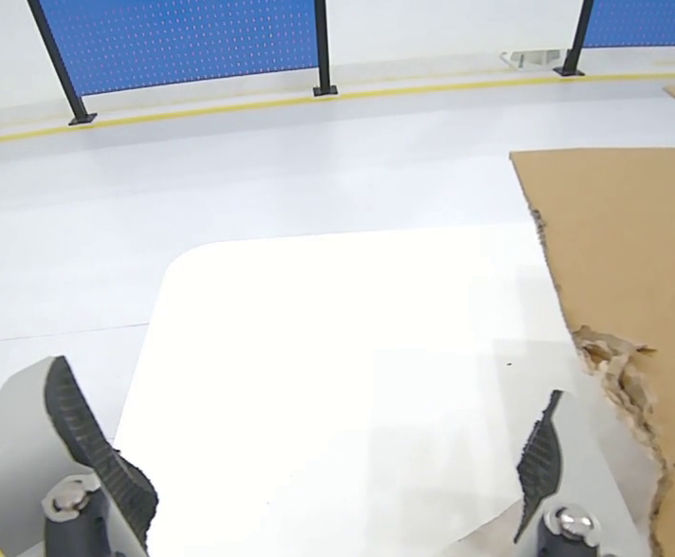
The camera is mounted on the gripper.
Query: How far apart are the spot at pixel (212, 195) and the spot at pixel (106, 356) in real space, point to point?
Options: 0.91 m | 2.74 m | 1.58 m | 4.75 m
Result: 0.91 m
Query: Does the spot at pixel (378, 216) lie beyond 3.7 m of the camera?
Options: Yes | No
Result: No
Query: From the spot at pixel (483, 218), how far is the spot at pixel (52, 76)?
Options: 1.55 m | 2.47 m
Result: 2.47 m
Query: What distance separates the spot at pixel (378, 216) from the spot at pixel (115, 330)?
Options: 1.05 m | 3.31 m | 5.90 m | 1.86 m
Result: 1.05 m
